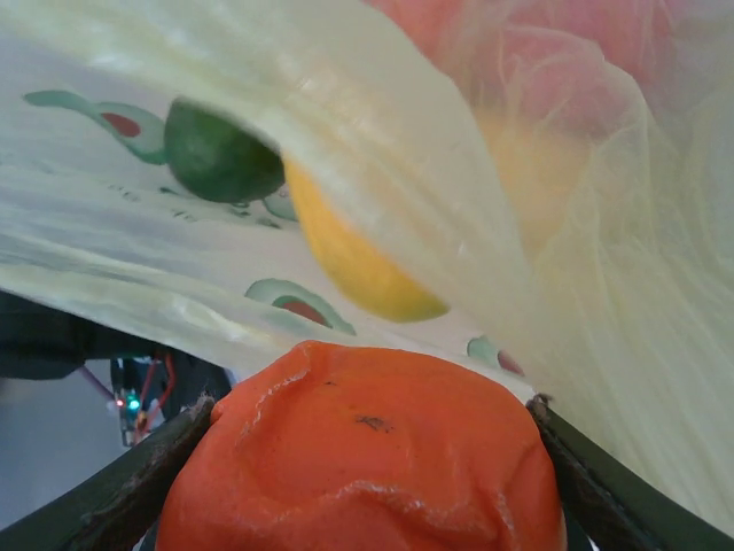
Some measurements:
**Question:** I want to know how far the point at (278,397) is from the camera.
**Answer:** approx. 77 millimeters

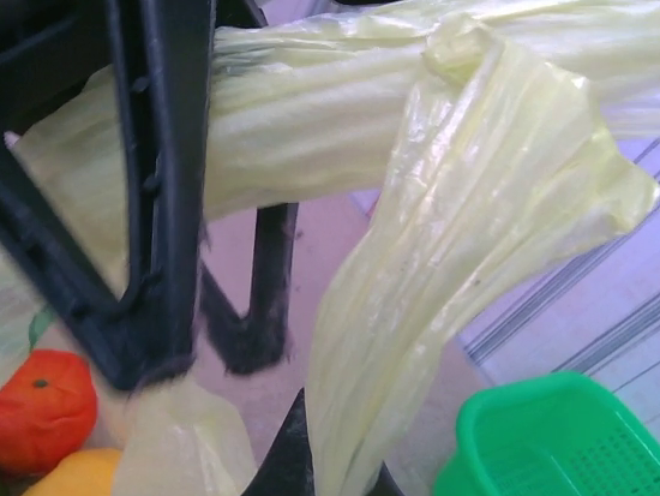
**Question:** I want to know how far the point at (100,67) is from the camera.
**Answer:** approx. 96 millimeters

